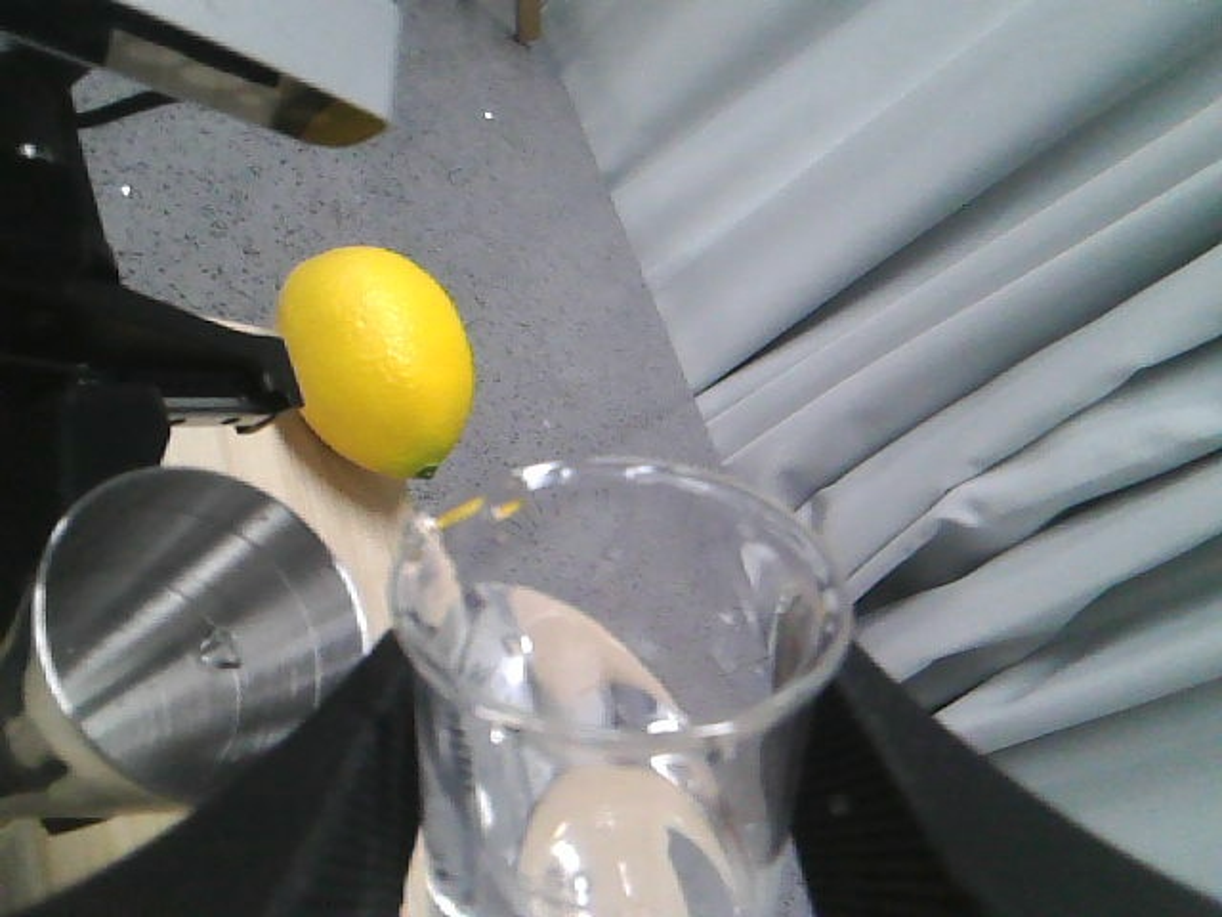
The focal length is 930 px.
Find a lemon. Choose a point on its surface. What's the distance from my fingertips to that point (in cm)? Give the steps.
Where the fingertips would meet: at (623, 692), depth ≈ 11.7 cm
Lemon: at (371, 329), depth ≈ 30.6 cm
Forward = object depth − fingertip depth = 30.6 − 11.7 = 18.9 cm
Right of the fingertips ≈ -8.1 cm
Down from the fingertips ≈ -6.7 cm
Total distance = √(forward² + right² + down²) = √(18.9² + (-8.1)² + (-6.7)²) = 21.6 cm
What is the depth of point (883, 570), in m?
0.57
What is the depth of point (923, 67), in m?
0.63
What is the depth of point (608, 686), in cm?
13.3
